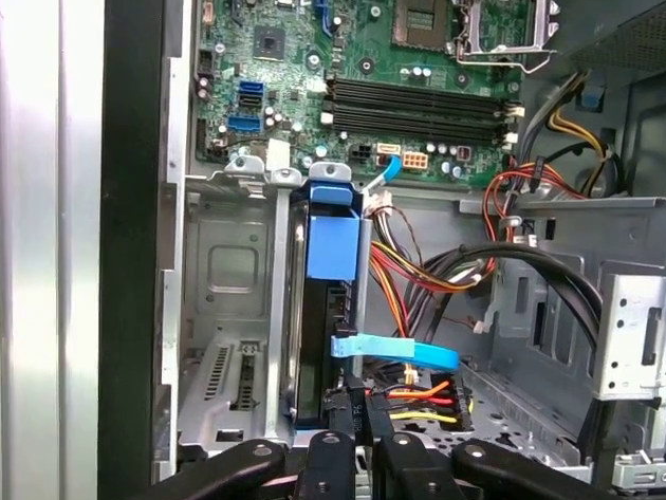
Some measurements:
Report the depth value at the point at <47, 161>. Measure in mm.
298 mm
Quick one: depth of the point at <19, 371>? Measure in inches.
12.1 in
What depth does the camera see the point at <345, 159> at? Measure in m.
0.314 m
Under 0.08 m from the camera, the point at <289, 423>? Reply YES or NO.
NO
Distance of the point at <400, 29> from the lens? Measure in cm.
31.2 cm
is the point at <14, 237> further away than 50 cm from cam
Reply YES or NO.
NO
